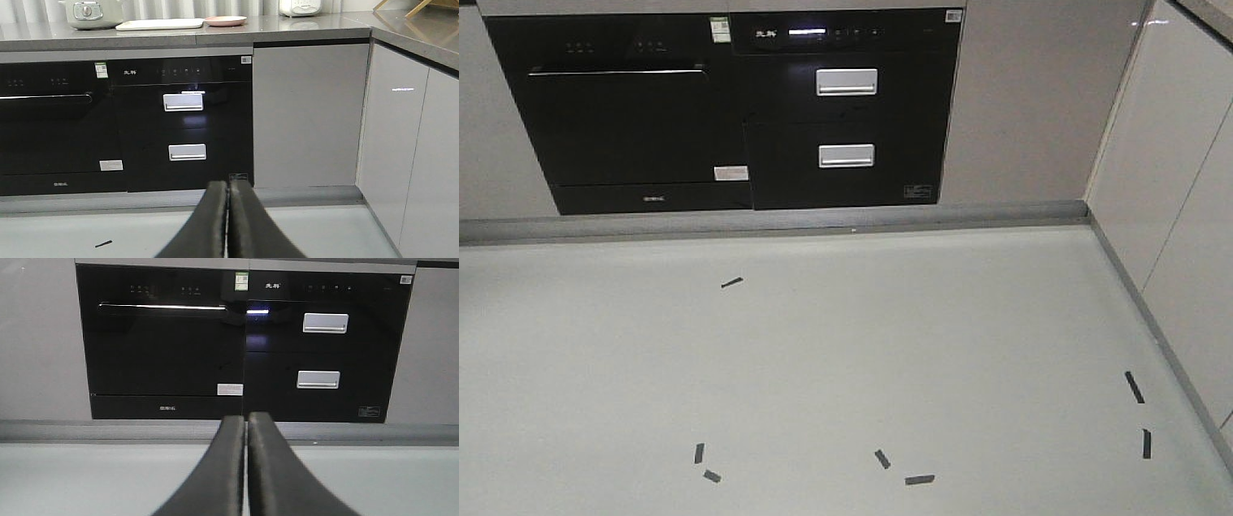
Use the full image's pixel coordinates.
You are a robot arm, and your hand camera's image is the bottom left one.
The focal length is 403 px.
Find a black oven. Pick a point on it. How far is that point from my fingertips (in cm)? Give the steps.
Where the fingertips would meet: pixel (243, 441), depth ≈ 12.0 cm
Black oven: pixel (158, 350), depth ≈ 146.9 cm
Forward = object depth − fingertip depth = 146.9 − 12.0 = 134.9 cm
Right of the fingertips ≈ -30.7 cm
Down from the fingertips ≈ 0.5 cm
Distance = √(forward² + right² + down²) = √(134.9² + (-30.7)² + 0.5²) = 138.4 cm
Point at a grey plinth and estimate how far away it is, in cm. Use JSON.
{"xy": [74, 430], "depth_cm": 159.1}
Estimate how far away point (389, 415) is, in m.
1.664
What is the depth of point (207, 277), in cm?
139.9
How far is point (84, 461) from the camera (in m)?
1.498
